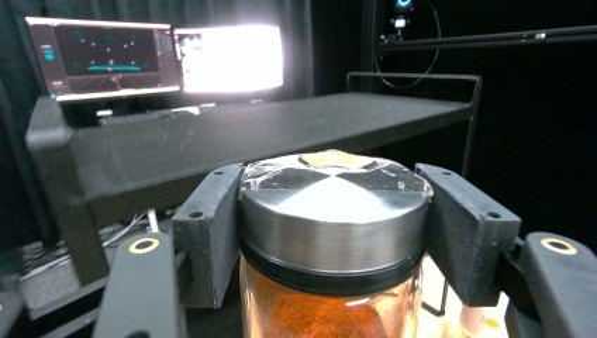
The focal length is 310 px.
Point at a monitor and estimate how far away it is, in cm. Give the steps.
Location: (106, 59)
Endpoints: (102, 21), (102, 97)
Size in pixels = 97 - 21 = 76 px
Actual size ≈ 34.1 cm
Depth = focal length × actual size / size in pixels = 310 × 34.1 / 76 = 139.1 cm
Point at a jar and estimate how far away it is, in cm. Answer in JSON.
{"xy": [354, 235], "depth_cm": 7.7}
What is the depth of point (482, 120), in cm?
115.0
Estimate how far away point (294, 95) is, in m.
2.21
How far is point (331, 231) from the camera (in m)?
0.08
